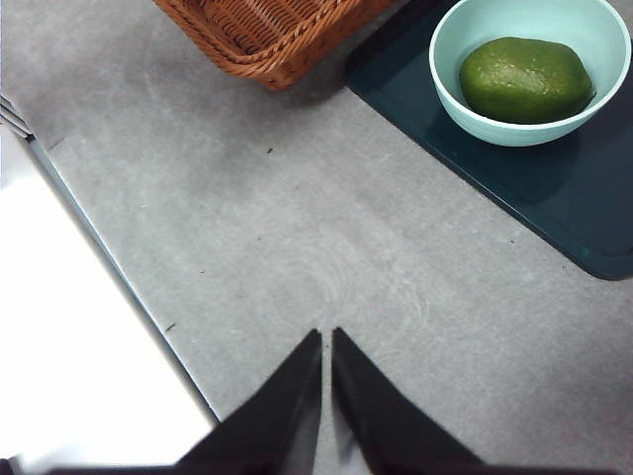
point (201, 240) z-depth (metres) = 0.349
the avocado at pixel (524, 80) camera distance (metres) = 0.284
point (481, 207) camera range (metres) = 0.315
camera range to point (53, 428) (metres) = 0.318
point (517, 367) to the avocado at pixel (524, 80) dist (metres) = 0.180
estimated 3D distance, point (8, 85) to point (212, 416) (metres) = 0.404
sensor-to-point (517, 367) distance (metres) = 0.274
